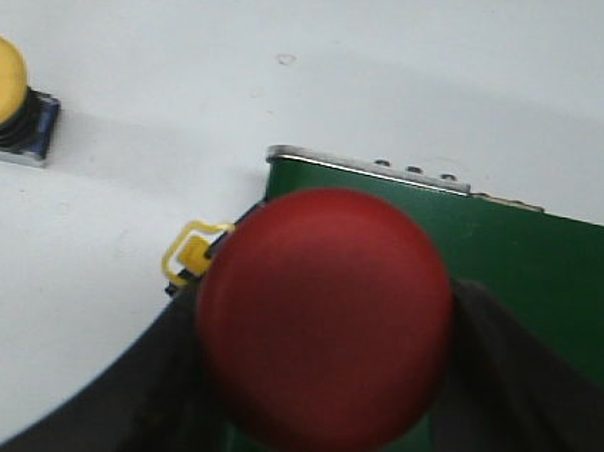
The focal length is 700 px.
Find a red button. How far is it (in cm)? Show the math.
Location: (326, 303)
Endpoints: (198, 324), (449, 324)
Span in pixels = 449 − 198 = 251 px
Physical span ≈ 3.8 cm
Distance = focal length × physical span / span in pixels = 700 × 3.8 / 251 = 10.6 cm
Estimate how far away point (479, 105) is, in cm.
36.4
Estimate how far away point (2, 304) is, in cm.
30.4
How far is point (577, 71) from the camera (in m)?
0.378
